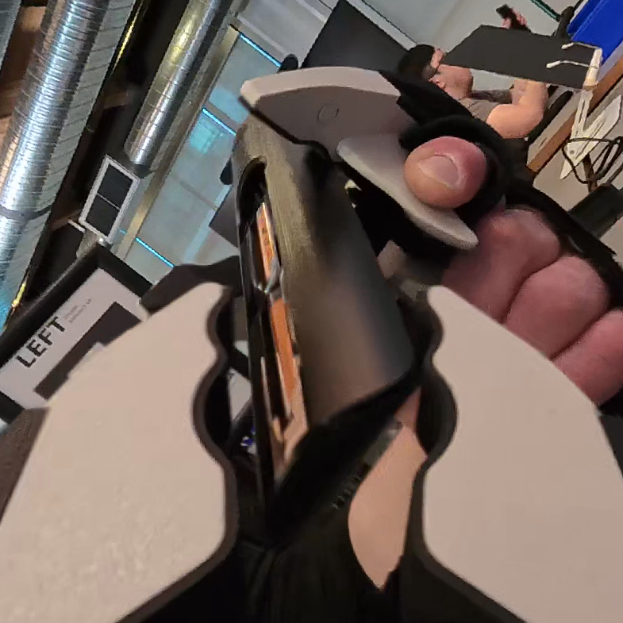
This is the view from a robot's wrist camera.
Does the spot at pixel x=398, y=306 appear deeper in the image than the spot at pixel x=611, y=28?
No
What's the depth of the spot at pixel x=600, y=178 in this frame? [centimetres]
112.9
What's the z-distance of the spot at pixel x=17, y=434 from the camera? [centimetres]
8.8
Can you measure the spot at pixel x=546, y=171 to the spot at pixel x=17, y=434? [centimetres]
177.2
